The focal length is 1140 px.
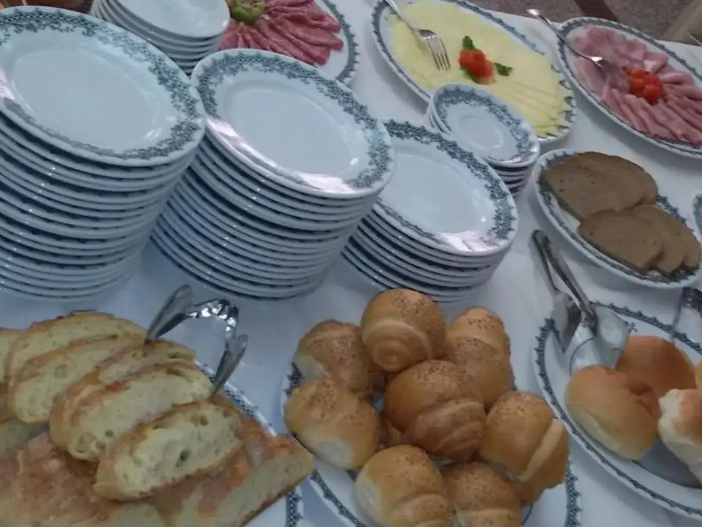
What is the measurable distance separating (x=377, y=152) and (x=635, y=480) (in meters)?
0.34

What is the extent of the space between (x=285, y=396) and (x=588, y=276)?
0.41 metres

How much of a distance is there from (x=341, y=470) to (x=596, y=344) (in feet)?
1.04

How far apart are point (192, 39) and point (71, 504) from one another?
44cm

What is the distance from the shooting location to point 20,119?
72 cm

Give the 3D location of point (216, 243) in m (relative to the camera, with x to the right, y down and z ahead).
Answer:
(-0.10, -0.02, 0.88)

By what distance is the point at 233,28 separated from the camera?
112 centimetres

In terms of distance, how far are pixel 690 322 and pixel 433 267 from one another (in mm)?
327

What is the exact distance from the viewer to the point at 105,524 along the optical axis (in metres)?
0.66

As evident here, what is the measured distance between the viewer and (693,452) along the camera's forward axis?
3.08ft

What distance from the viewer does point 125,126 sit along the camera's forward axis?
2.58 feet

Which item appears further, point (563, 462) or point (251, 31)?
point (251, 31)

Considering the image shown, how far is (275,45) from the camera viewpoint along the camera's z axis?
114 cm

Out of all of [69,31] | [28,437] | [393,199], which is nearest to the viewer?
[28,437]

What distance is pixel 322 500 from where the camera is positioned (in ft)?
2.62

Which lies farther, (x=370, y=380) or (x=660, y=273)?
(x=660, y=273)

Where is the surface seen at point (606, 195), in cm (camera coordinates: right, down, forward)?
(27, -7, 119)

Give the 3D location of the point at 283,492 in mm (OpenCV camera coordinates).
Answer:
(-44, 151, 753)

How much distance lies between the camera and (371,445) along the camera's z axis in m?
0.81

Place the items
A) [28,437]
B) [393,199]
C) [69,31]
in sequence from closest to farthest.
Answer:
[28,437]
[69,31]
[393,199]

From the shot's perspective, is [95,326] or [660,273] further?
[660,273]

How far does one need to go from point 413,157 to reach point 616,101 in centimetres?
44

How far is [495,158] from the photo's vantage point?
1.13 metres
